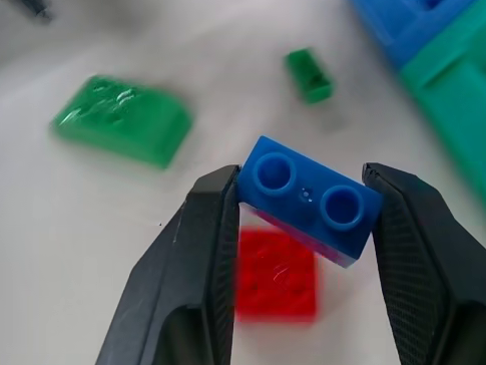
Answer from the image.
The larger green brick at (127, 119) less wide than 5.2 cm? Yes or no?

Yes.

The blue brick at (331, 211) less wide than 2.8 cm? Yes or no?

Yes.

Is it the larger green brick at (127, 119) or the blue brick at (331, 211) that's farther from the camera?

The larger green brick.

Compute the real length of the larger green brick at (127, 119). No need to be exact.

6 cm.

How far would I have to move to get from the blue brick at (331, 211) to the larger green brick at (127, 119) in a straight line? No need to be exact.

13 cm.

